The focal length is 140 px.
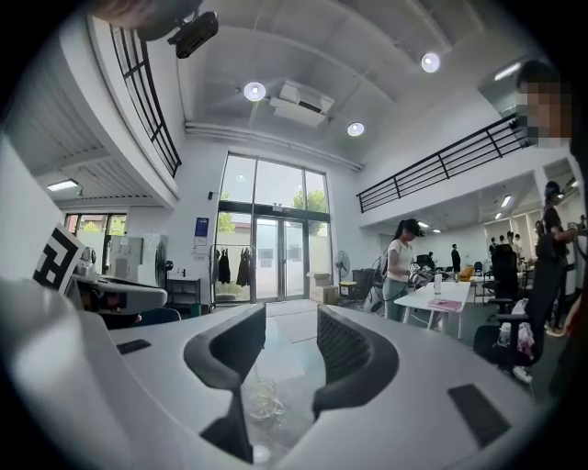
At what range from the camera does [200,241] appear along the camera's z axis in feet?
9.181

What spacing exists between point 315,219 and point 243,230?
221.0 centimetres

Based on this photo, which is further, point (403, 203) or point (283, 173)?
point (283, 173)

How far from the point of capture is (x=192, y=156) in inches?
115.47

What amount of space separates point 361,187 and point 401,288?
4.491 meters

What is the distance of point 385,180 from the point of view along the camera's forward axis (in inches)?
145.29

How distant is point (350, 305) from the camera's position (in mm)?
3042

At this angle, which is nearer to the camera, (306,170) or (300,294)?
(300,294)

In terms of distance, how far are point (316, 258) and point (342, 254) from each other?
0.780 meters

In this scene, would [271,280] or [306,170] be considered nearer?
[271,280]

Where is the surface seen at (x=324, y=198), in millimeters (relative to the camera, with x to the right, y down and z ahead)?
(1165, -1364, 4683)

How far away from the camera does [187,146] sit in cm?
289.2

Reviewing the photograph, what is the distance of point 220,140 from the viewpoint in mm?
3296

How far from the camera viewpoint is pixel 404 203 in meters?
3.116

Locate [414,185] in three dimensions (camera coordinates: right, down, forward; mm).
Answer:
(3353, -1410, 2905)

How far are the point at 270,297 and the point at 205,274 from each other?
171.8 cm

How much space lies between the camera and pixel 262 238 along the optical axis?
3649 mm
